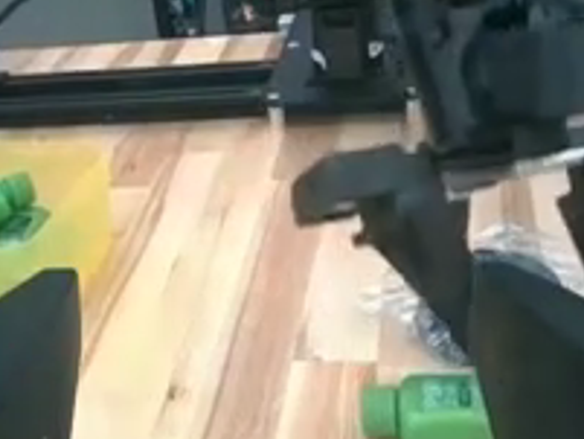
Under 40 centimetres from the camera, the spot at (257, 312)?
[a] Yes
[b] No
[b] No
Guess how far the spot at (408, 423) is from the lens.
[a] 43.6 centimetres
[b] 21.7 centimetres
[a] 43.6 centimetres
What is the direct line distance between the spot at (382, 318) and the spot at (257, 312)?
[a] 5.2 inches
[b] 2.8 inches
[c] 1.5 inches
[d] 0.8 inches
[b] 2.8 inches
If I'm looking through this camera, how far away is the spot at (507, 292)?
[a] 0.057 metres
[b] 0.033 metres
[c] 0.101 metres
[c] 0.101 metres
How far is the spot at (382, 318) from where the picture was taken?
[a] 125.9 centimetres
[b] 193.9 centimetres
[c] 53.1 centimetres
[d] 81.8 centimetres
[c] 53.1 centimetres
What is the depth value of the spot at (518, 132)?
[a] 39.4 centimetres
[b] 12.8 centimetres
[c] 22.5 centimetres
[a] 39.4 centimetres
